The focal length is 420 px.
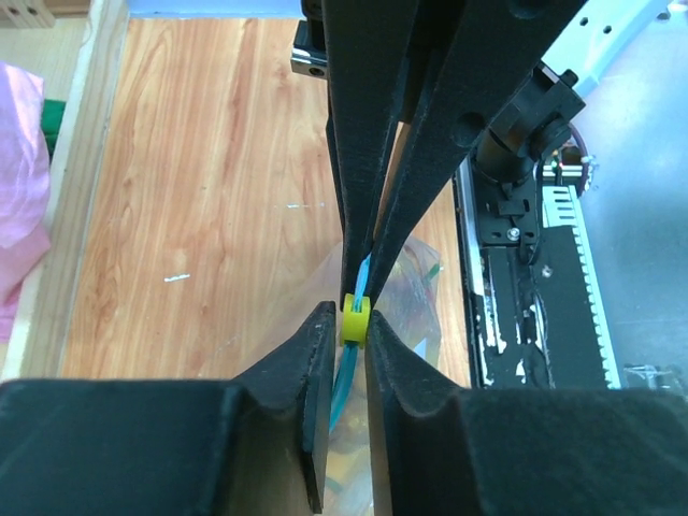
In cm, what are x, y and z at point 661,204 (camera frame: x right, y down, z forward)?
(34.7, -6.4, 46.3)

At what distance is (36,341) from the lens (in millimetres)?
368

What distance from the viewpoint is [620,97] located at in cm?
51.9

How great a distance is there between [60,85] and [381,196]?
22.76 inches

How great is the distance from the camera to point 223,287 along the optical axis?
1.409 feet

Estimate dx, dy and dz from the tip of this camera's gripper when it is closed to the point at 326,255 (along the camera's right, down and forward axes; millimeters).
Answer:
(-25, -25, 296)

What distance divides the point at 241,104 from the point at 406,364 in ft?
1.63

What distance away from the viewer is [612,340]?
40.7cm

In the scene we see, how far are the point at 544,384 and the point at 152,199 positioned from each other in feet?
1.48

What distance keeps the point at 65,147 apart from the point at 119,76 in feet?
0.51

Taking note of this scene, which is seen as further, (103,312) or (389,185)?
(103,312)

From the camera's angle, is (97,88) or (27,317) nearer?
(27,317)

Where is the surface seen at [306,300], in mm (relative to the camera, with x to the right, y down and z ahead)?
(-44, 39, 422)

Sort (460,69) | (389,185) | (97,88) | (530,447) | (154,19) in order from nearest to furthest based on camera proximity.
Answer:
(530,447), (460,69), (389,185), (97,88), (154,19)

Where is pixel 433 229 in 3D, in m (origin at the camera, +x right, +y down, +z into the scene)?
(0.089, -0.035, 0.453)

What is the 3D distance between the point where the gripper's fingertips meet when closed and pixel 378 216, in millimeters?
39

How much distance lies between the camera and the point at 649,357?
40.1cm

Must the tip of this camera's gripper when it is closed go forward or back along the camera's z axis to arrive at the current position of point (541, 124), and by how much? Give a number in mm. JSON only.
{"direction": "forward", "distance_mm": 199}

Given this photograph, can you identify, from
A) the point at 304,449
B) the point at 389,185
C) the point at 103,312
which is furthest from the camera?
the point at 103,312

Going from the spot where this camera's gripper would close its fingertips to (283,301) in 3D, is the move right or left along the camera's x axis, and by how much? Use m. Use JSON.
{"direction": "left", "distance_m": 0.067}

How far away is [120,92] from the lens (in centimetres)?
52.0

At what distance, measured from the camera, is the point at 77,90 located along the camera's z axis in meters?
0.46

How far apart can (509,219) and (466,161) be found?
0.08 metres

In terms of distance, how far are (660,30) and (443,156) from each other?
66.2 cm

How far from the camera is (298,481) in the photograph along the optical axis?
2.55 inches

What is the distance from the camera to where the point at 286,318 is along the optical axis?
0.42 metres

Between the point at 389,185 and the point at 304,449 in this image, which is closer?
the point at 304,449
